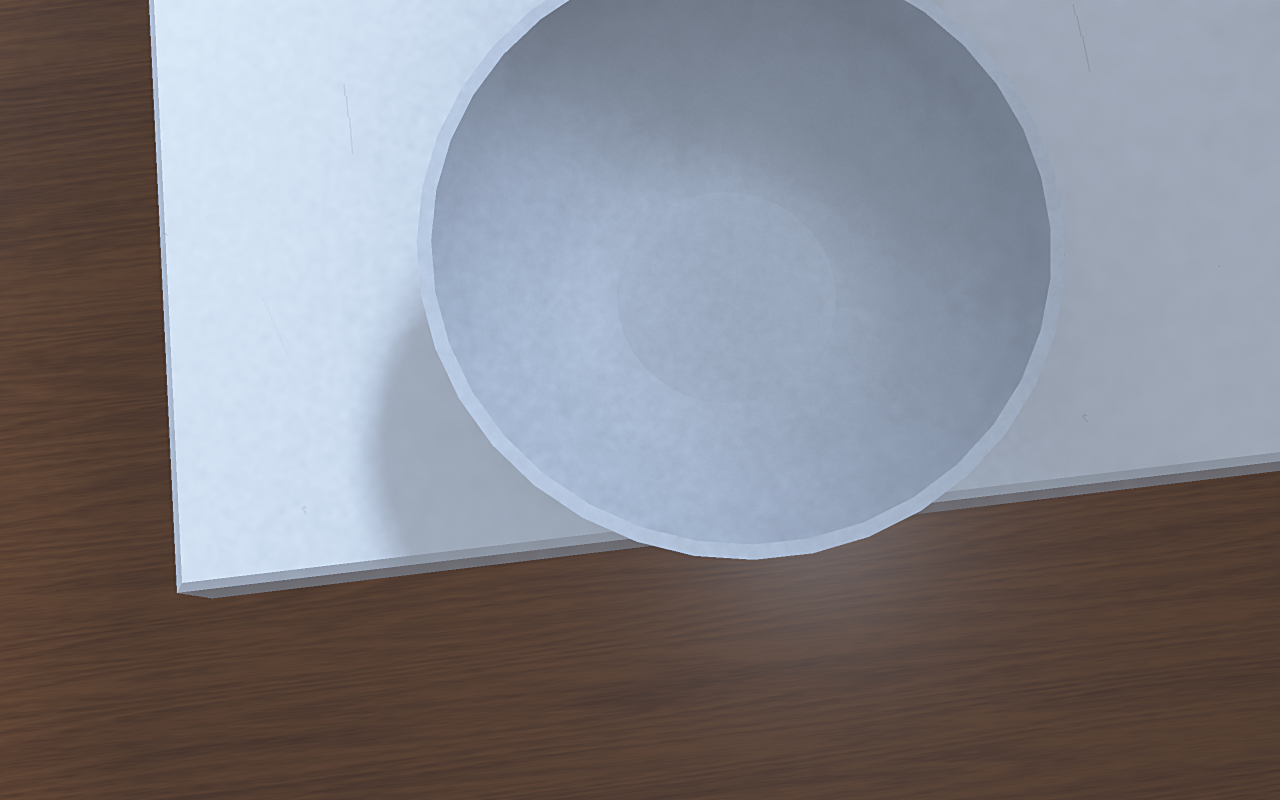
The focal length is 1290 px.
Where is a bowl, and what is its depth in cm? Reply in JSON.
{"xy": [741, 263], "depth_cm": 31.6}
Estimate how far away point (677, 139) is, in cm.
31.7
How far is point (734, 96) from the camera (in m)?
0.31
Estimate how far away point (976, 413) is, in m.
0.27
